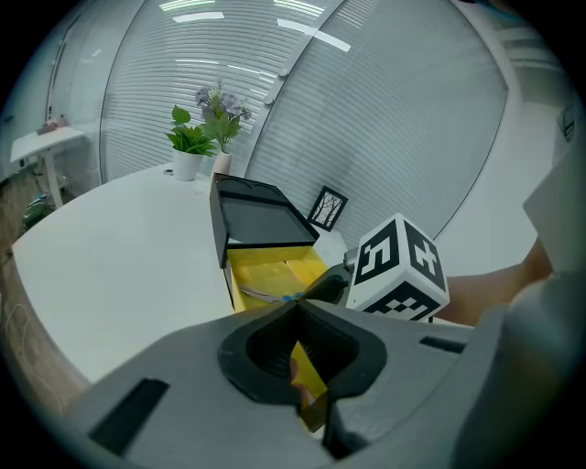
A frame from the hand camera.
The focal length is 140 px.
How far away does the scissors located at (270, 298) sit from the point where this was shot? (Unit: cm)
21.3 cm or so.
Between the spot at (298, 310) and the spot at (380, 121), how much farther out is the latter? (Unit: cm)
I'd say 27.6 cm.
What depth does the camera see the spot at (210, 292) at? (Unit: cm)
About 18.0 cm.
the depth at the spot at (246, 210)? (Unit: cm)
It's 28.3 cm away.
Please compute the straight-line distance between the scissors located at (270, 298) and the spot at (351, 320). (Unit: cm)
Estimated: 17.3 cm.
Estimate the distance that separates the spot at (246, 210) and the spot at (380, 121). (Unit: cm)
Around 56.2 cm.
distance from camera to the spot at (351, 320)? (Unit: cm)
Maybe 6.6 cm.
